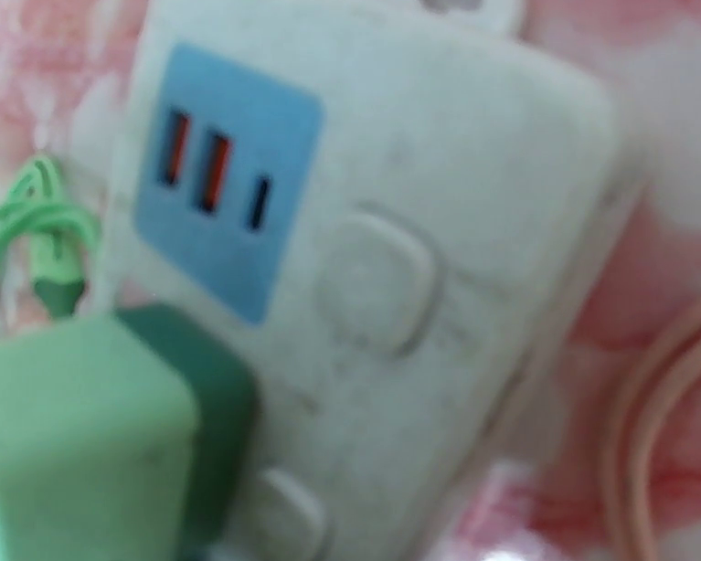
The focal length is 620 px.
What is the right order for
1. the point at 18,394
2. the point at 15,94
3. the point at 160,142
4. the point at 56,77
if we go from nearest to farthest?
the point at 18,394
the point at 160,142
the point at 56,77
the point at 15,94

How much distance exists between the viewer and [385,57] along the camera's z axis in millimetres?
66

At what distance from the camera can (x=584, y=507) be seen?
3.52 inches

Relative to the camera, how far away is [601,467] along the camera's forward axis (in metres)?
0.087

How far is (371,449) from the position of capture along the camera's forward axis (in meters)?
0.075

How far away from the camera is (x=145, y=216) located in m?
0.094

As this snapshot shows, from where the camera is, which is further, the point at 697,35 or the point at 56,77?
the point at 56,77

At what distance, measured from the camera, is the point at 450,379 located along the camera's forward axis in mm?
67

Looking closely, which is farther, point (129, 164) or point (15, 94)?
point (15, 94)

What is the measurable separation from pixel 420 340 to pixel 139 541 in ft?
0.161

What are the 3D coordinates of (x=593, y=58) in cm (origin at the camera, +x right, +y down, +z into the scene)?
(3.4, -3.2, 7.9)

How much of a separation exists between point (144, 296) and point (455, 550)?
0.240 feet

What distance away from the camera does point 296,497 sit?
0.083 m

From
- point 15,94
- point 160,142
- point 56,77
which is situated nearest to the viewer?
point 160,142

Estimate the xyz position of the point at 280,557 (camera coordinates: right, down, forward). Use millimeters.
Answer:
(-11, 43, 88)

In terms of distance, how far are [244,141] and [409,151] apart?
2.5 centimetres

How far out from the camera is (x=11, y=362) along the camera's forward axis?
6.9cm

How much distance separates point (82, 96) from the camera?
16.4 cm

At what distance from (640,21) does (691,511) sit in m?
0.073

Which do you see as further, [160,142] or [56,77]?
[56,77]

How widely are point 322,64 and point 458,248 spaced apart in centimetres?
2.8

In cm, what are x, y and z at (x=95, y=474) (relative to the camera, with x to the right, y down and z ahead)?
(-3.1, 2.3, 6.6)

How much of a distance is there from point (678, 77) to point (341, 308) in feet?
0.183
